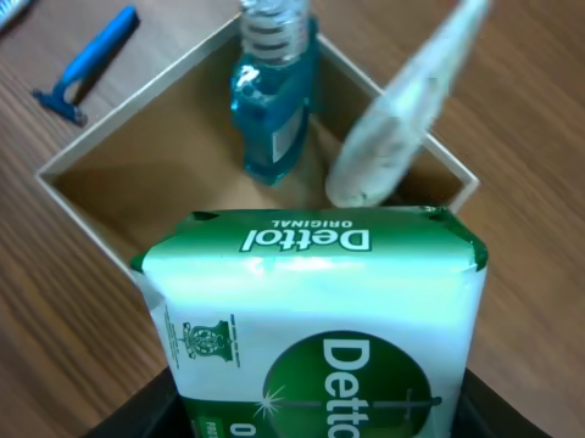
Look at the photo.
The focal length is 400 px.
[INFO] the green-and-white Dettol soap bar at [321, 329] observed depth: 60 mm
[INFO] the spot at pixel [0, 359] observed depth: 308 mm
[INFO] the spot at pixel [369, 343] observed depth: 60 mm
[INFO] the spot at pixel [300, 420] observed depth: 69 mm
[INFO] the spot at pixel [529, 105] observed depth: 364 mm
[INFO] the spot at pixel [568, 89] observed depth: 368 mm
